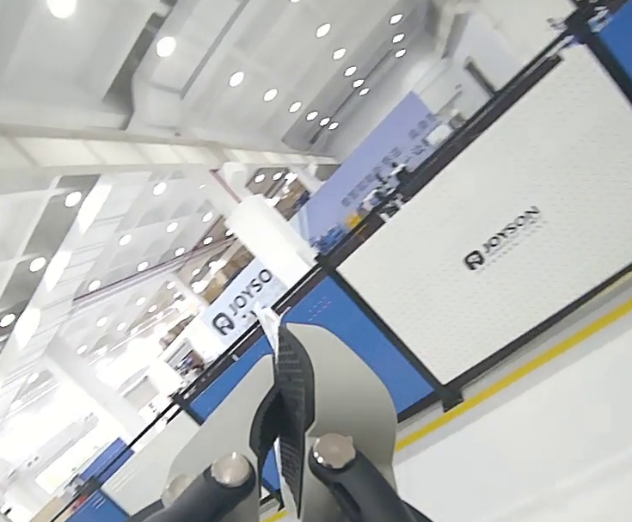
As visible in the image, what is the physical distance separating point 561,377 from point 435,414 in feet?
2.678

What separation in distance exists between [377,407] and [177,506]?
4.8 cm

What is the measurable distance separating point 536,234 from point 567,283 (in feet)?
0.969

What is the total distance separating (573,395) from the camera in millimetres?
1767

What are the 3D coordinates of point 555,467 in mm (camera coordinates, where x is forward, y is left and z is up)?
(1514, -917, -789)

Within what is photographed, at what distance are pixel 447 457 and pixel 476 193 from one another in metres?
1.326

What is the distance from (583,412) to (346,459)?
77.99 inches

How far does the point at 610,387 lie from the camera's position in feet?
5.384

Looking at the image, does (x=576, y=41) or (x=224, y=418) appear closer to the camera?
(x=224, y=418)

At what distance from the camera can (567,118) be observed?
1.933m

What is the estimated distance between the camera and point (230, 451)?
0.085 meters

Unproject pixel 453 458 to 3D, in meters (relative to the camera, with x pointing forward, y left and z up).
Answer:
(2.023, -0.698, -1.011)

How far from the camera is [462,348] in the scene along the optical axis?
2.272 metres

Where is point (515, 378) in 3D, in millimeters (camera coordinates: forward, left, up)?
(2178, -1054, -632)

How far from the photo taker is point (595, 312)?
210.8cm

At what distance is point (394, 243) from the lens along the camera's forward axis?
2.174m

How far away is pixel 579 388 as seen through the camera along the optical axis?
5.812ft

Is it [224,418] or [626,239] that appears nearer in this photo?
[224,418]

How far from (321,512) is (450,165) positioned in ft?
6.945

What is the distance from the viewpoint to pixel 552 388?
190.1cm
